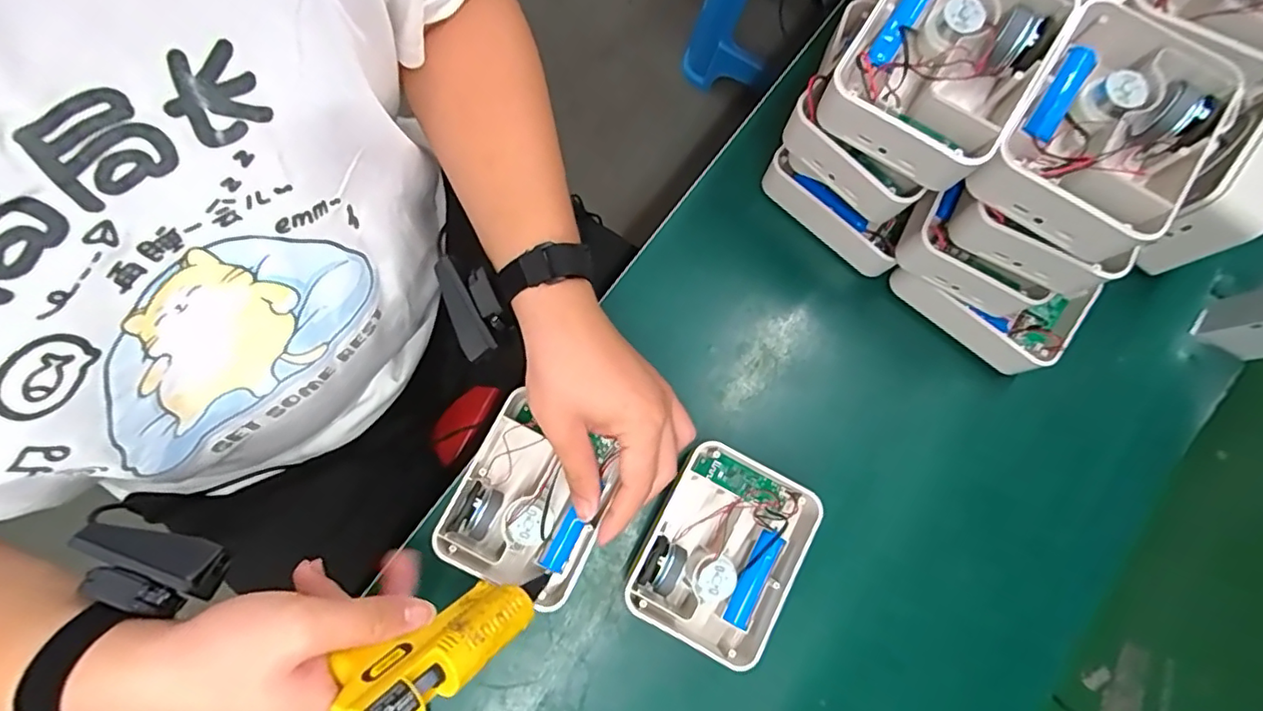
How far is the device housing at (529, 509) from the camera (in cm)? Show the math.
Opposite edges: (524, 390), (436, 556)
Actual span ≈ 13.2 cm
Span in the image = √((524 − 436)² + (556 − 390)²) = 188 px
Focal length ≈ 590 px
Distance from the camera = focal length × actual span / span in the image = 590 × 13.2 / 188 = 41.4 cm
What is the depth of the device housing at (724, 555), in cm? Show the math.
Opposite edges: (771, 469), (680, 640)
Actual span ≈ 13.9 cm
Span in the image = √((771 − 680)² + (640 − 469)²) = 194 px
Distance from the camera = focal length × actual span / span in the image = 590 × 13.9 / 194 = 42.3 cm
